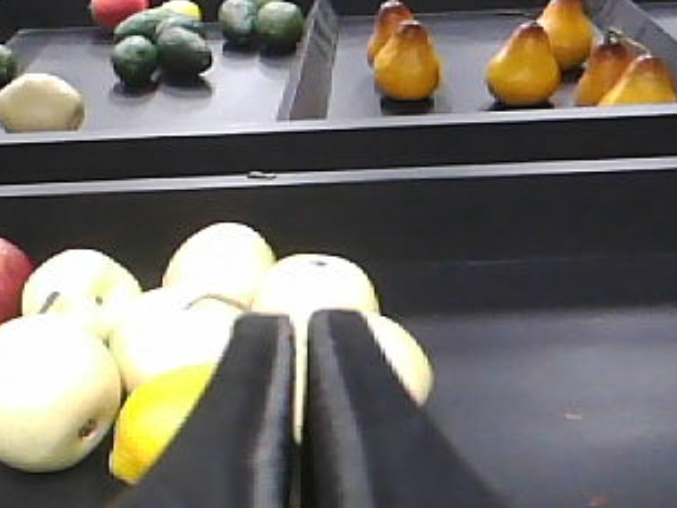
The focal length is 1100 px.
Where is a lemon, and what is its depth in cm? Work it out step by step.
Location: (159, 406)
Edge pixels: (112, 471), (187, 366)
Size in the image = sqrt((187 - 112)^2 + (471 - 366)^2) = 129 px
Actual size ≈ 6.5 cm
Depth = focal length * actual size / size in the image = 1100 * 6.5 / 129 = 55.4 cm
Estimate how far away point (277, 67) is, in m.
1.377
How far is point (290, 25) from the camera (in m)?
1.425
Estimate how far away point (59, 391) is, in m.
0.587
